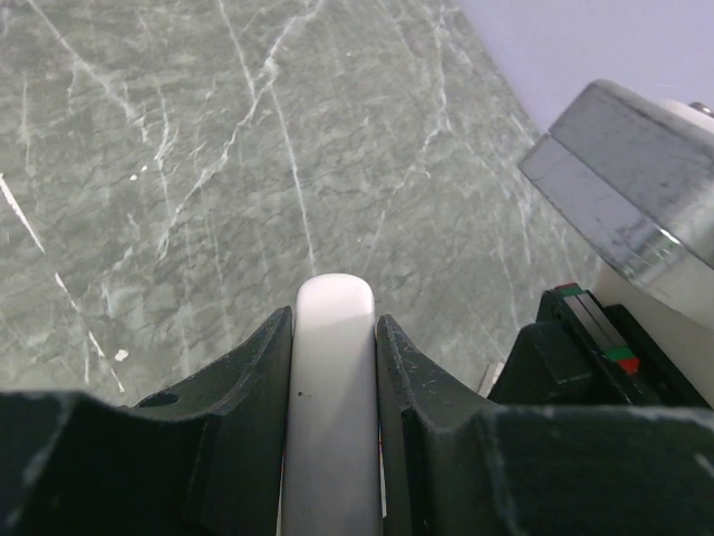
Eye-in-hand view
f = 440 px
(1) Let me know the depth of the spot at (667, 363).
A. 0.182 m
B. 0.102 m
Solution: B. 0.102 m
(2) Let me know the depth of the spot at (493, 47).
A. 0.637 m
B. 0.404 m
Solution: A. 0.637 m
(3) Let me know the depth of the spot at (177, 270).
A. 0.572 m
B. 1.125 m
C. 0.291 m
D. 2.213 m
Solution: C. 0.291 m
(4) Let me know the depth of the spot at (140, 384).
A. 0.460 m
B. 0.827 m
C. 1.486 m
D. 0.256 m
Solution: D. 0.256 m
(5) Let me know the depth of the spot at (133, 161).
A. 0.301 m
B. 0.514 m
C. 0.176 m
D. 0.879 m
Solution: A. 0.301 m
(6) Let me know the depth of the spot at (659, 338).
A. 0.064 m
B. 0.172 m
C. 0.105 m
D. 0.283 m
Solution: C. 0.105 m
